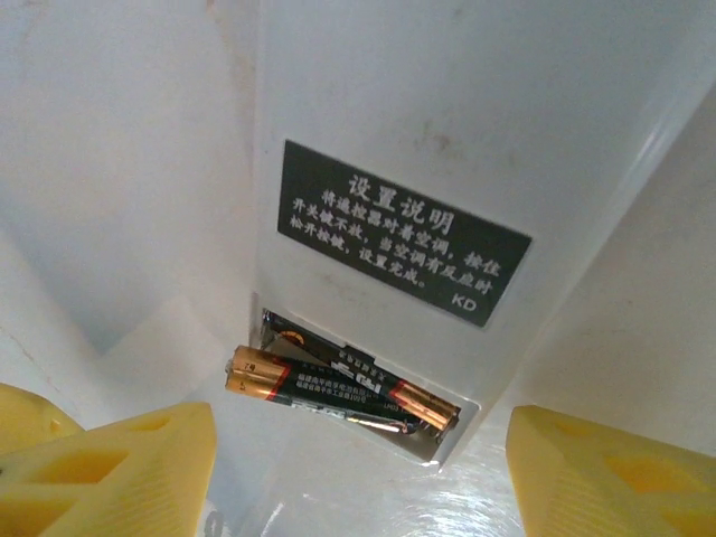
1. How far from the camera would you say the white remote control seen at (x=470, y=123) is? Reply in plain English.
About 51mm from the camera.
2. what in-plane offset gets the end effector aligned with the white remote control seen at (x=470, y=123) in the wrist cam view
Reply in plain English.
Slide 12mm right and 64mm up.
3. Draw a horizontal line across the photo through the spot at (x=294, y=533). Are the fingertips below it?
No.
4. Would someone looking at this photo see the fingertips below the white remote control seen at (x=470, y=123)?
Yes.
